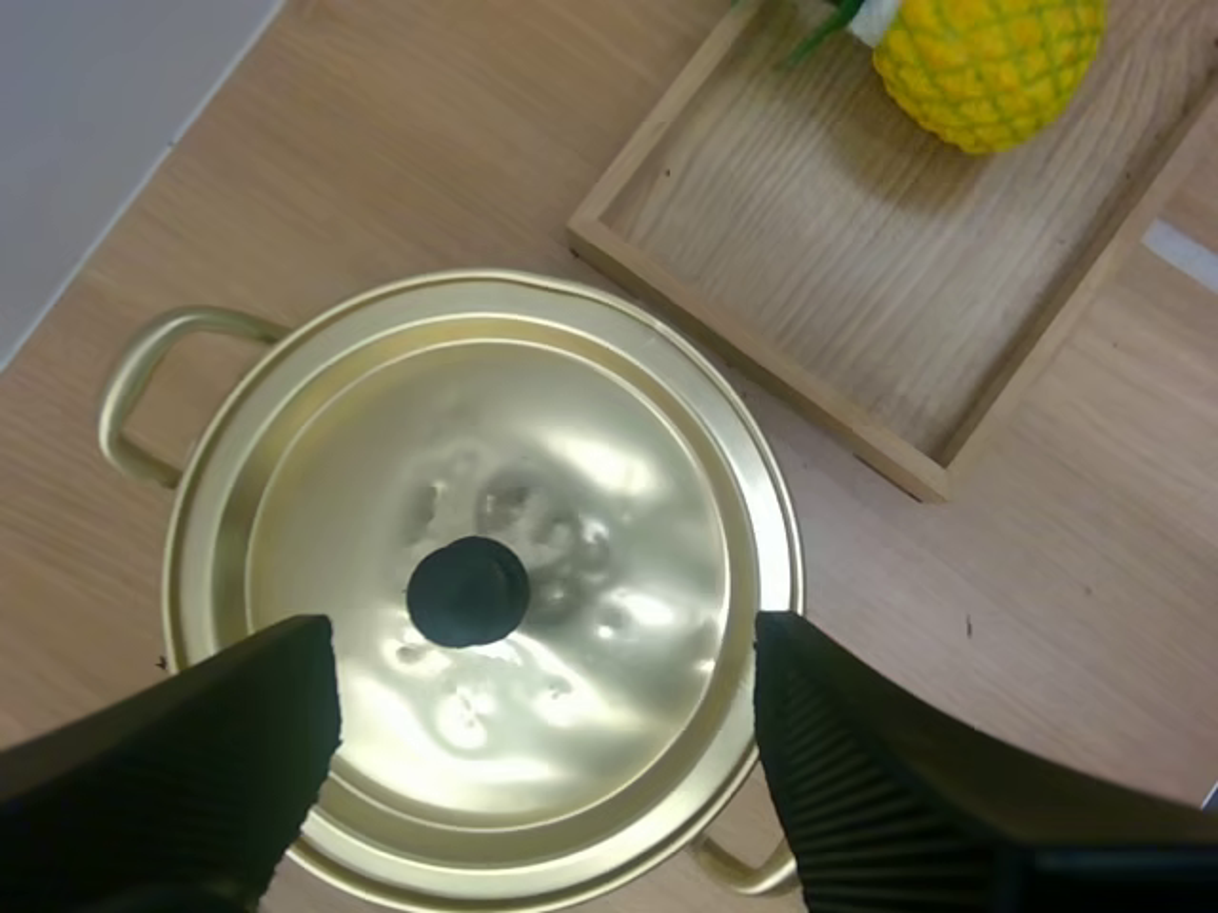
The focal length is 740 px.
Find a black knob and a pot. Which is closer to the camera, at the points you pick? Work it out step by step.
Black knob: at (467, 590), depth ≈ 17.0 cm
Pot: at (491, 470), depth ≈ 19.8 cm
Depths: 17.0 < 19.8
Answer: black knob
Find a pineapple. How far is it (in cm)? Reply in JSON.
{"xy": [982, 71], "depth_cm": 21.8}
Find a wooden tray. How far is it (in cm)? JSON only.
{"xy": [889, 276], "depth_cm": 26.5}
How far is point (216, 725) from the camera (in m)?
0.083
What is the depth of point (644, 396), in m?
0.202
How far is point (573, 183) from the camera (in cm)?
27.8
